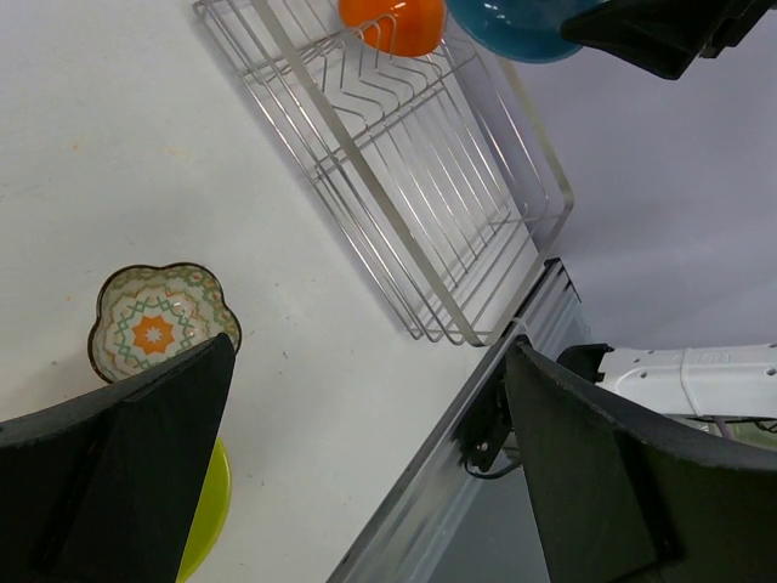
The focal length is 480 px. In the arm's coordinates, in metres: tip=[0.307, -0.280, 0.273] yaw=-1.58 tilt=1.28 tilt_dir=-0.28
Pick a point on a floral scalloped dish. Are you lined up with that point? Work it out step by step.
Floral scalloped dish: pixel (158, 312)
Where the gripper would land if lowered vertically: (135, 394)
Gap right in the image: about 0.004 m
Gap up in the image: about 0.058 m
Image right, in the arm's axes = (cos(yaw), sin(yaw)) = (cos(-1.58), sin(-1.58)) = (-0.009, -1.000)
Image up, in the arm's axes = (-sin(yaw), cos(yaw)) = (1.000, -0.009)
Move = gap right * image right + gap up * image up = 0.004 * (-0.009, -1.000) + 0.058 * (1.000, -0.009) = (0.058, -0.005) m
New position = tip + move = (0.307, -0.280) + (0.058, -0.005) = (0.365, -0.285) m
Distance to move = sqrt(0.058^2 + (-0.005)^2) = 0.058 m
Lined up (within 0.02 m)? 0.058 >= 0.02, so no
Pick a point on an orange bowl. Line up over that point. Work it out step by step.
Orange bowl: pixel (406, 29)
Where the gripper would land if lowered vertically: (135, 394)
Gap right in the image: about 0.168 m
Gap up in the image: about 0.363 m
Image right, in the arm's axes = (cos(yaw), sin(yaw)) = (cos(-1.58), sin(-1.58)) = (-0.009, -1.000)
Image up, in the arm's axes = (-sin(yaw), cos(yaw)) = (1.000, -0.009)
Move = gap right * image right + gap up * image up = 0.168 * (-0.009, -1.000) + 0.363 * (1.000, -0.009) = (0.361, -0.171) m
New position = tip + move = (0.307, -0.280) + (0.361, -0.171) = (0.668, -0.451) m
Distance to move = sqrt(0.361^2 + (-0.171)^2) = 0.399 m
Lined up before the move (within 0.02 m)? 0.399 >= 0.02, so no
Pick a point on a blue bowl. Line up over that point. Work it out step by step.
Blue bowl: pixel (516, 29)
Where the gripper would land if lowered vertically: (135, 394)
Gap right in the image: about 0.147 m
Gap up in the image: about 0.247 m
Image right, in the arm's axes = (cos(yaw), sin(yaw)) = (cos(-1.58), sin(-1.58)) = (-0.009, -1.000)
Image up, in the arm's axes = (-sin(yaw), cos(yaw)) = (1.000, -0.009)
Move = gap right * image right + gap up * image up = 0.147 * (-0.009, -1.000) + 0.247 * (1.000, -0.009) = (0.246, -0.149) m
New position = tip + move = (0.307, -0.280) + (0.246, -0.149) = (0.553, -0.429) m
Distance to move = sqrt(0.246^2 + (-0.149)^2) = 0.288 m
Lined up before the move (within 0.02 m)? 0.288 >= 0.02, so no
